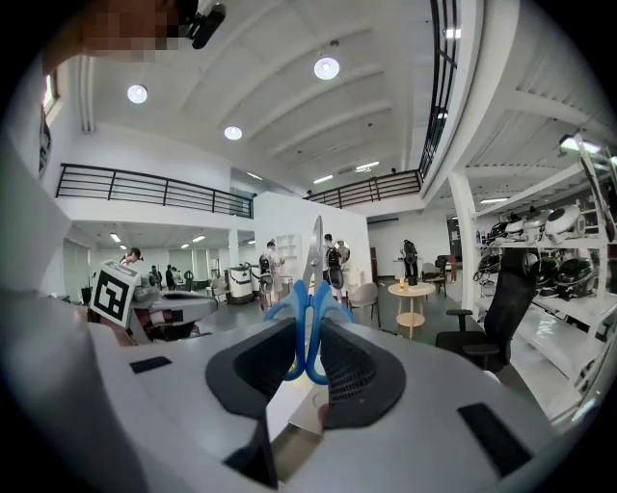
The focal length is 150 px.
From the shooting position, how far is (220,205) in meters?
4.54

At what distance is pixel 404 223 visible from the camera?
4.88 m

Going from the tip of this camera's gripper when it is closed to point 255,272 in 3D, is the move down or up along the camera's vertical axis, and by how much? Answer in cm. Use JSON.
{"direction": "down", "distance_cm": 74.0}

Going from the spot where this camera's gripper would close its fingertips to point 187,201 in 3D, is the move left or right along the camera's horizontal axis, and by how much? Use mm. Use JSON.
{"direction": "left", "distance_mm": 3663}

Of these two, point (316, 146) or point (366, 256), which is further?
point (316, 146)

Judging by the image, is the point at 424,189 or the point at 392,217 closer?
the point at 424,189

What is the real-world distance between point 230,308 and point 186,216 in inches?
114.56

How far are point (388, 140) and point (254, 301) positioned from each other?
8323mm

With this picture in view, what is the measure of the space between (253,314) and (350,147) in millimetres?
7478

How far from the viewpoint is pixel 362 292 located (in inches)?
77.99

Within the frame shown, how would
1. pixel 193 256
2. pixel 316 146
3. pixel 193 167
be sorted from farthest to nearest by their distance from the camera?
pixel 193 256, pixel 316 146, pixel 193 167

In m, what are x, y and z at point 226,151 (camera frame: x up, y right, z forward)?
(3.699, -3.196, 4.500)

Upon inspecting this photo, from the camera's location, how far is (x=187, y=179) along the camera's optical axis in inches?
138.71

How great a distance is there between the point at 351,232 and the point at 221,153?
5.39 m

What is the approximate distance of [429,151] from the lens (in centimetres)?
262.1

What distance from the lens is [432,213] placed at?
4.38m

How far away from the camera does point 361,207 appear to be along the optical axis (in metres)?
4.76

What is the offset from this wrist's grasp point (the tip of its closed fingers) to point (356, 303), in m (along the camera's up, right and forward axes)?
(-0.767, 0.690, 1.945)

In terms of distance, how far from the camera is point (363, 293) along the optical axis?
6.509 feet

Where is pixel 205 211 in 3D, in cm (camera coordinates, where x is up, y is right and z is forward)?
(116.6, -323.8, 390.3)

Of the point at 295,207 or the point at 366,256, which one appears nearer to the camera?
the point at 366,256

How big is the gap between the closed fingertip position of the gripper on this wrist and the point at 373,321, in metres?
2.72

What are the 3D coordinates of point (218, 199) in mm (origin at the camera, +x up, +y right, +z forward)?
(1704, -3184, 4445)

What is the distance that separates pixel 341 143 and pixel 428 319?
6.97m

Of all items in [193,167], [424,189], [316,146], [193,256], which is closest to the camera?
[424,189]

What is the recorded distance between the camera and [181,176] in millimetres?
3359

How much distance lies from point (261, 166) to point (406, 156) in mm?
6318
